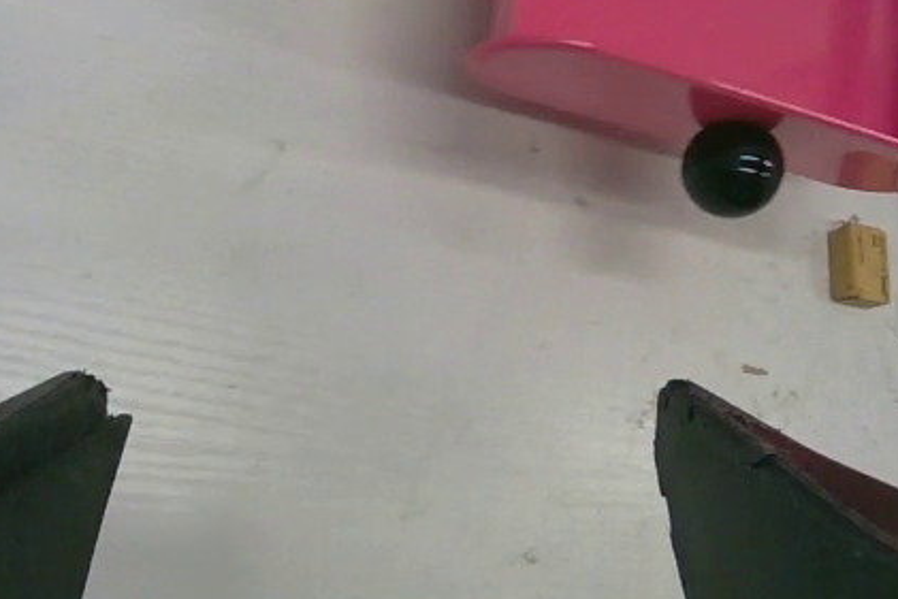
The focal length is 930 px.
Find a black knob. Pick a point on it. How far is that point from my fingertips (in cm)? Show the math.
Where the fingertips would meet: at (379, 395), depth: about 14.9 cm
Black knob: at (732, 167), depth: about 27.5 cm
Forward = object depth - fingertip depth = 27.5 - 14.9 = 12.6 cm
Right of the fingertips: about 10.1 cm
Down from the fingertips: about -5.4 cm
Distance = sqrt(forward^2 + right^2 + down^2) = sqrt(12.6^2 + 10.1^2 + (-5.4)^2) = 17.0 cm
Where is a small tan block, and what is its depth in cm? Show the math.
Location: (858, 241)
Edges: (857, 222), (861, 305)
Span in pixels = sqrt((861 - 857)^2 + (305 - 222)^2) = 83 px
Actual span: about 3.5 cm
Depth = focal length * actual span / span in pixels = 930 * 3.5 / 83 = 39.2 cm
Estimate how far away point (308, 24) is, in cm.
31.4
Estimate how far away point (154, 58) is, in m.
0.29
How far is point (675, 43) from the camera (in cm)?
30.0
